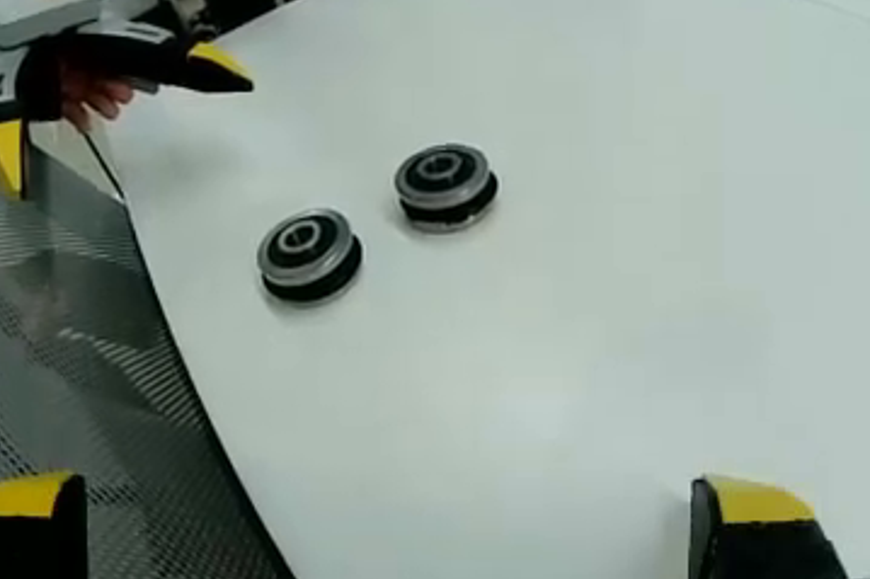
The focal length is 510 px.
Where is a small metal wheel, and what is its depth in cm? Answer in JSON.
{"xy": [308, 255], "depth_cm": 20.7}
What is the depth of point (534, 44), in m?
0.338
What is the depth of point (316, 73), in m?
0.407
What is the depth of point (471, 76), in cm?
32.4
